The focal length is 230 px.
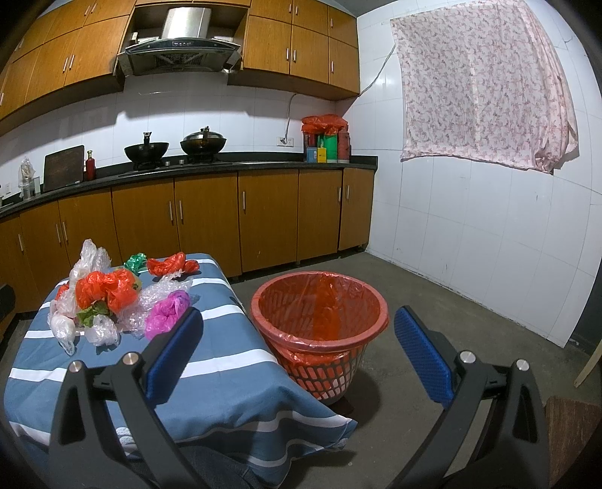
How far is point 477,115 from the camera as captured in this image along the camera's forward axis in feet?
3.369

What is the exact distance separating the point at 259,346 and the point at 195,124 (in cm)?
178.2

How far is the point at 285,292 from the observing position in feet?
1.892

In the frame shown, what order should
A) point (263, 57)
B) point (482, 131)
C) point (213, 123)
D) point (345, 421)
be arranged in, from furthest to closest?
1. point (213, 123)
2. point (263, 57)
3. point (482, 131)
4. point (345, 421)

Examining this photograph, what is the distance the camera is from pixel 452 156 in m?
1.245

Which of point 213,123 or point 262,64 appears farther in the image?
point 213,123

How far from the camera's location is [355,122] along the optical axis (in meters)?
1.922

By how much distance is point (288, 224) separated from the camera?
5.172 feet

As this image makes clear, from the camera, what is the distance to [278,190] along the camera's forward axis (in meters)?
1.466

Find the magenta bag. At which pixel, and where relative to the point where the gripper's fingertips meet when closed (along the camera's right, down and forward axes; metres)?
[167, 314], offset (-0.222, 0.081, 0.200)

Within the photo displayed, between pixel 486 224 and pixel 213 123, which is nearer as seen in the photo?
pixel 486 224

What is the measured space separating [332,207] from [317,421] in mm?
1564

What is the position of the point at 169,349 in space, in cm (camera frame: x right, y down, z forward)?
(-5.3, 4.3, 7.6)

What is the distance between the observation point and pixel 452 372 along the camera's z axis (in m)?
0.063

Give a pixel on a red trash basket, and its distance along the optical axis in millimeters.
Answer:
[320,327], 621 millimeters

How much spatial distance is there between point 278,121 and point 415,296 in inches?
71.23

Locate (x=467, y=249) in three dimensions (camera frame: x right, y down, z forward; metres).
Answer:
(1.127, 0.032, 1.254)

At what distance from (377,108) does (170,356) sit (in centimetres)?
214.3

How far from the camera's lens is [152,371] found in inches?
2.44
